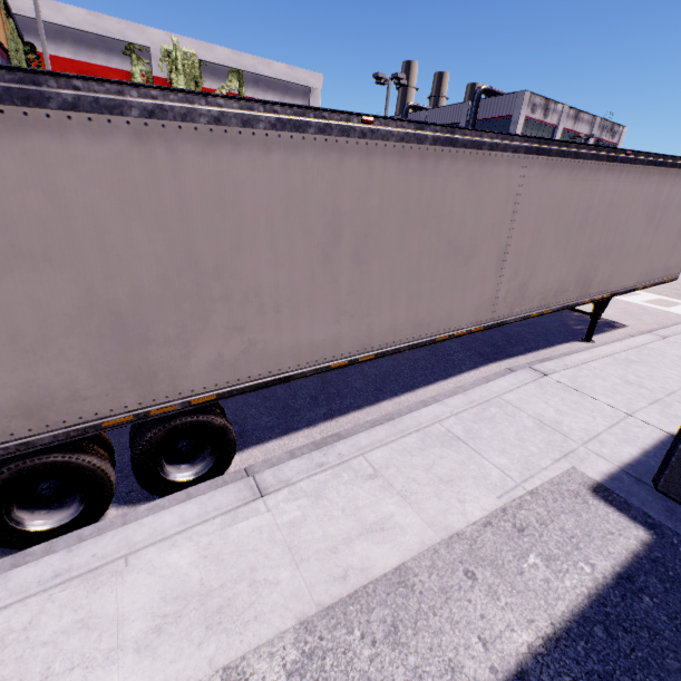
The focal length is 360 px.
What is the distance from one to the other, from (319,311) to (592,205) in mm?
5493

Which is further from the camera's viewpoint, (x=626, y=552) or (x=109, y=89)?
(x=626, y=552)

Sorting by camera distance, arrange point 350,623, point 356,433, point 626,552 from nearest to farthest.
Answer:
point 350,623, point 626,552, point 356,433

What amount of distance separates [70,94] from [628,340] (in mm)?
10280

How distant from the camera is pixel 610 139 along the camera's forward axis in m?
51.3

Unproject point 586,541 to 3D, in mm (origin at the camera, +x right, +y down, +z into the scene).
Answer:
(2243, 1826, 3261)

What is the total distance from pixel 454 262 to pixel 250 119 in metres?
3.17

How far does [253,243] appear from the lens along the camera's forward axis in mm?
3475

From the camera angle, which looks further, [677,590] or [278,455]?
[278,455]

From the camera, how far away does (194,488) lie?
4.12 meters

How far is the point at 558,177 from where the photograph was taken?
17.9 ft

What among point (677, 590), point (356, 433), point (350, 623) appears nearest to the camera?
point (350, 623)

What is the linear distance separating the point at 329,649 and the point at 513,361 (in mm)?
6218

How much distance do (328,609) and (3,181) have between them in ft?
12.3

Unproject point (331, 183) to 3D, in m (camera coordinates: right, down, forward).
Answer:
(-0.09, -1.62, 3.65)

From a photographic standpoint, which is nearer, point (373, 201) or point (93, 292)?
point (93, 292)

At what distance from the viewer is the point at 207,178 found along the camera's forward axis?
10.1 feet

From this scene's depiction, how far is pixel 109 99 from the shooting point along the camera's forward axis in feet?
8.39

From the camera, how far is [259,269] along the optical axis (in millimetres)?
3601

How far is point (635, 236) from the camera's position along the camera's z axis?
7472 mm

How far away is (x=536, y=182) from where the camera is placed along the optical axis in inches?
207

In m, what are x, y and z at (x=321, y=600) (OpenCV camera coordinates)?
(-0.14, 1.96, 2.71)

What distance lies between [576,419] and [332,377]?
3793 mm
